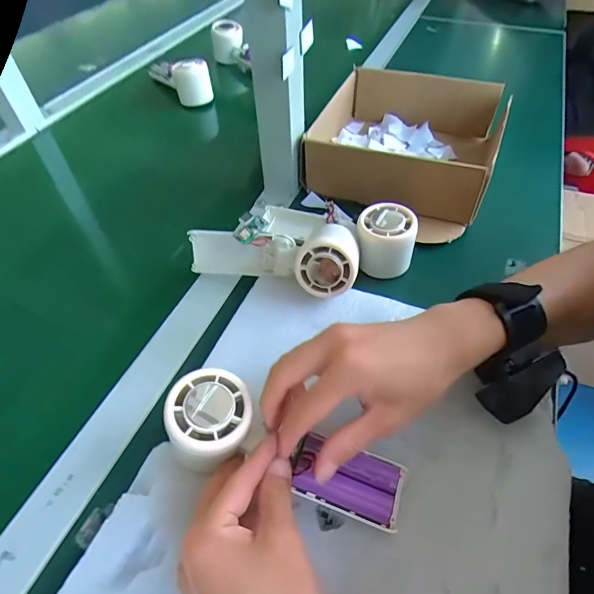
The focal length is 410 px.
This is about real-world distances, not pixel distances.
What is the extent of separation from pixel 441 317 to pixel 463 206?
0.21 m

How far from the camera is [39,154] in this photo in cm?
65.4

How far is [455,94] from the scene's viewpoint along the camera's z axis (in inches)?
22.11

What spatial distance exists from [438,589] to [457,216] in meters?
0.35

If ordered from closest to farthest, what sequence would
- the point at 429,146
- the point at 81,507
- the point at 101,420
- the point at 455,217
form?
the point at 81,507 → the point at 101,420 → the point at 455,217 → the point at 429,146

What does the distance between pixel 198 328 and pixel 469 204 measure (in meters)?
0.31

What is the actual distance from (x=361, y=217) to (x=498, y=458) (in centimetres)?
23.2

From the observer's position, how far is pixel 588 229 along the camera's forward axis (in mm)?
1129

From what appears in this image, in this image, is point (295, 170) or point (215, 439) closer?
point (215, 439)

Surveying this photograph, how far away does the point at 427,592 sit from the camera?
248 millimetres

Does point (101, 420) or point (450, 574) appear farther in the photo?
point (101, 420)

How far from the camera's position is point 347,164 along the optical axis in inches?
17.67

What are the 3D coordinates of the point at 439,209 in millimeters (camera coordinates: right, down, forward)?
(157, -96, 453)

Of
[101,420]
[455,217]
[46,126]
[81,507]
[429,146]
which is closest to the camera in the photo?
[81,507]

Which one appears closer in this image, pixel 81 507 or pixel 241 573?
pixel 241 573

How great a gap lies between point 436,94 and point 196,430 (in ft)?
1.78

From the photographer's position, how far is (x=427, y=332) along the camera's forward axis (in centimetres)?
27.3

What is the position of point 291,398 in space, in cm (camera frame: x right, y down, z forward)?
(-0.4, 6.5, 26.1)

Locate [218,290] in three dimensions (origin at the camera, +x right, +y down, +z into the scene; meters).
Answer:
(-0.078, -0.007, 0.409)

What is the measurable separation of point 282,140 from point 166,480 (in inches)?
13.70

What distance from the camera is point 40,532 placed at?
0.28 m

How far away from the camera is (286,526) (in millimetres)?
222

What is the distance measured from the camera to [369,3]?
2212mm
